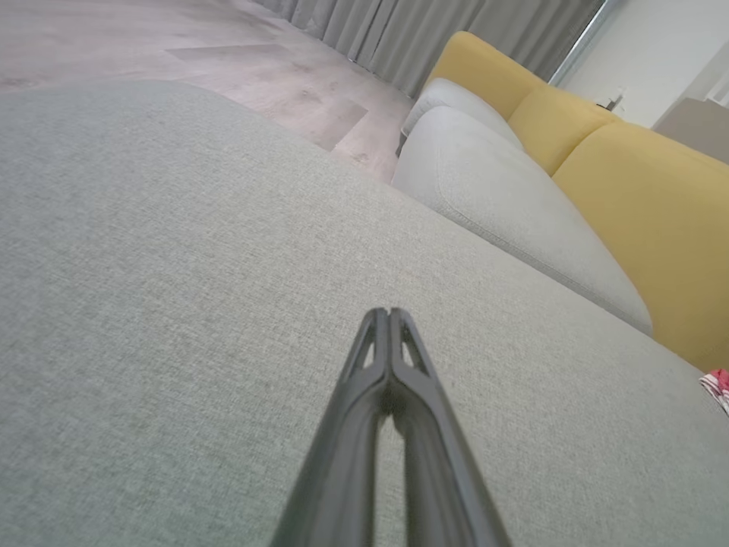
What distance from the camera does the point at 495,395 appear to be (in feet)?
0.746

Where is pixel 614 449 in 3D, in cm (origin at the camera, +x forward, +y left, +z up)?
(24.0, -17.5, -12.3)

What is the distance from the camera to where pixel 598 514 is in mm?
196

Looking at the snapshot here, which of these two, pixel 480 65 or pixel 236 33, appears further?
pixel 480 65

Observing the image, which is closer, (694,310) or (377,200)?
(377,200)

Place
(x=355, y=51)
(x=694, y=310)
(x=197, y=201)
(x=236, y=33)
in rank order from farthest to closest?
(x=355, y=51) → (x=236, y=33) → (x=694, y=310) → (x=197, y=201)

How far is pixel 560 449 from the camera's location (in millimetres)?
218

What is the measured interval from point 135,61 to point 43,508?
1.522 metres

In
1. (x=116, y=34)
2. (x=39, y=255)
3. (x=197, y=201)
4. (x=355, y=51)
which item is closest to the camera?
(x=39, y=255)

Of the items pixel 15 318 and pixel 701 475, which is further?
pixel 701 475

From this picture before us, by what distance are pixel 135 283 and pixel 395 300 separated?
0.150 m

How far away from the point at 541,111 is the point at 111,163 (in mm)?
2278

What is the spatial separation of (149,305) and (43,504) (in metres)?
0.084

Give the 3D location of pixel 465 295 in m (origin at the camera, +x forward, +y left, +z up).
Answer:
(0.300, -0.083, -0.018)

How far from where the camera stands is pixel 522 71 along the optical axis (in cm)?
252.0

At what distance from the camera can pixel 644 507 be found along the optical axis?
0.703 ft

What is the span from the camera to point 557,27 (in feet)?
9.739

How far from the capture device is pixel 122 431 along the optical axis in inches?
5.33

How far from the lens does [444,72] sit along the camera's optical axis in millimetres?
2705

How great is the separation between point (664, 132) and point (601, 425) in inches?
71.29

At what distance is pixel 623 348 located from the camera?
376mm

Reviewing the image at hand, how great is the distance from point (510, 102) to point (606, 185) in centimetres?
164.6

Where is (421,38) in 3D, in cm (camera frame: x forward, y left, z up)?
(316.7, -48.1, 199.3)
